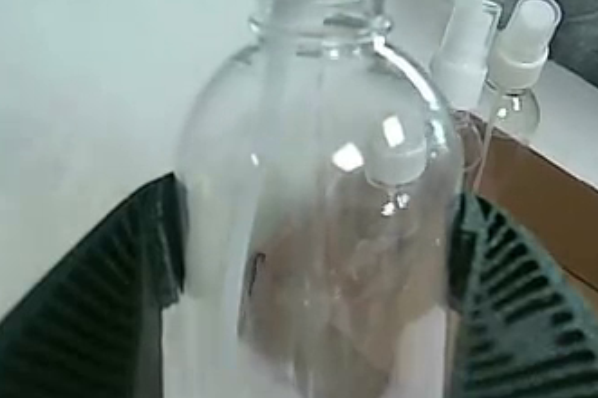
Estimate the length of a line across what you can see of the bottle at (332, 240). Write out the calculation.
Physical size ≈ 4.0 cm
Edges: (187, 229), (447, 249)
Size in pixels = √((447 - 187)² + (249 - 229)²) = 261 px
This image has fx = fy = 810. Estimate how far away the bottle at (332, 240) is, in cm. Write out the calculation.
Distance = focal length × physical size / size in pixels = 810 × 4.0 / 261 = 12.4 cm
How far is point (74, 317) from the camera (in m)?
0.096
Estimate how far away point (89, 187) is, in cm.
38.7
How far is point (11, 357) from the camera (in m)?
0.089
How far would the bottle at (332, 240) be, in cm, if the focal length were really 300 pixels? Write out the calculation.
Distance = focal length × physical size / size in pixels = 300 × 4.0 / 261 = 4.6 cm
